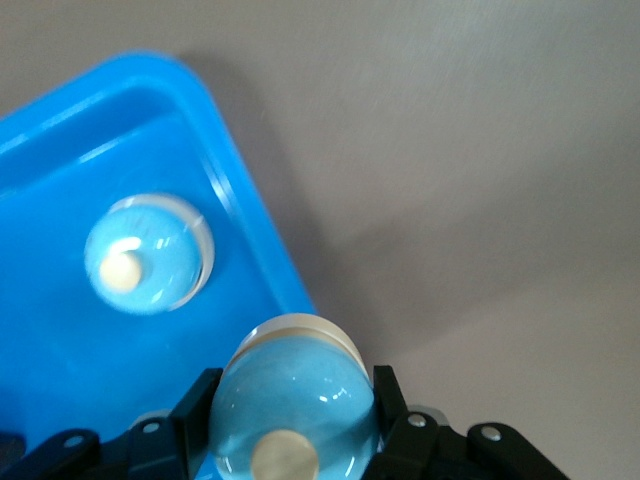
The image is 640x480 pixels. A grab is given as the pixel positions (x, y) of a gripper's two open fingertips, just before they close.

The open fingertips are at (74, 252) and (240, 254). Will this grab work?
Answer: Yes

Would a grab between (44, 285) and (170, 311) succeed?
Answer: No

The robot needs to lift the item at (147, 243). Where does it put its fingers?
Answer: [[119, 186], [196, 317]]

